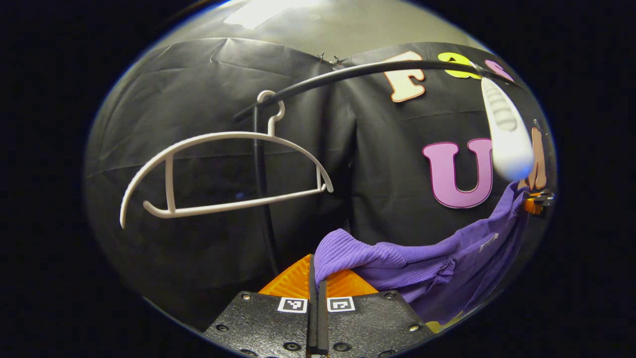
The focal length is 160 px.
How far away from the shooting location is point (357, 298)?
6.1cm

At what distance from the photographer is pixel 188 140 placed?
0.343ft

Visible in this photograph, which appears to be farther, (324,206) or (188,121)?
(324,206)

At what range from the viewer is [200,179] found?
28.0 cm

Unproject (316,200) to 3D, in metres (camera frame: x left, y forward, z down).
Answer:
(0.003, 0.469, 0.064)

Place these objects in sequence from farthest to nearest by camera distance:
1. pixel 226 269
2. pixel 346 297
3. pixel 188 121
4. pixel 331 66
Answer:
pixel 331 66, pixel 226 269, pixel 188 121, pixel 346 297

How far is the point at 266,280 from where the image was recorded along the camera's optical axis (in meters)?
0.342

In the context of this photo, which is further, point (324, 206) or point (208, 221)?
point (324, 206)

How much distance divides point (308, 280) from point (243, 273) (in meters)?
0.342

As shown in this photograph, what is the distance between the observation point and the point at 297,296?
0.229 ft

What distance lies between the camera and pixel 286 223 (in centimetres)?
39.6

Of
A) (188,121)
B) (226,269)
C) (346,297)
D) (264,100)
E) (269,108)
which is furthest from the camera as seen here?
(269,108)

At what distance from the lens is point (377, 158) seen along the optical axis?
62.3 centimetres

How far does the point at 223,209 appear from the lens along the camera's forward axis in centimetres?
14.8

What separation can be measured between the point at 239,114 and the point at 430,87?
722 mm

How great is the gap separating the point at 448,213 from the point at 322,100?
718 millimetres

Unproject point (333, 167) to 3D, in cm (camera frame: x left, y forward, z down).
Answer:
(-5.5, 54.8, -5.5)

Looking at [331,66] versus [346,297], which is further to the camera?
[331,66]

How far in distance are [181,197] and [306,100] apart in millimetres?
541

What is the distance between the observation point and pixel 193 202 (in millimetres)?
268

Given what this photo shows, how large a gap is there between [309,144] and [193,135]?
1.108ft

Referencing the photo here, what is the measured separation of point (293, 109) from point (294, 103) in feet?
0.116

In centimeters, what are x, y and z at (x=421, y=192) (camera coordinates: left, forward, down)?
(-40.1, 52.0, 4.8)
